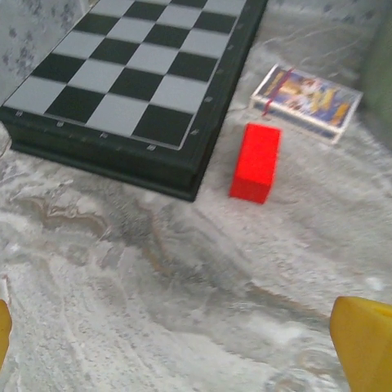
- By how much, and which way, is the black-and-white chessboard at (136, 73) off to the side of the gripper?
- The TCP must translate sideways to align with the black-and-white chessboard at (136, 73), by 2.9cm to the left.
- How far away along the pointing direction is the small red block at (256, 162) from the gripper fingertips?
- Depth-wise, along the approach, the small red block at (256, 162) lies in front of the fingers by 16.7cm.
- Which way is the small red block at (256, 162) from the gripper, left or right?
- Relative to the gripper, the small red block at (256, 162) is on the right.
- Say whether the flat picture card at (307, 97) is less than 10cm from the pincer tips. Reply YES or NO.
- NO
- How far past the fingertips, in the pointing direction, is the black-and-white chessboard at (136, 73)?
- The axial distance from the jaws to the black-and-white chessboard at (136, 73) is 24.2cm.
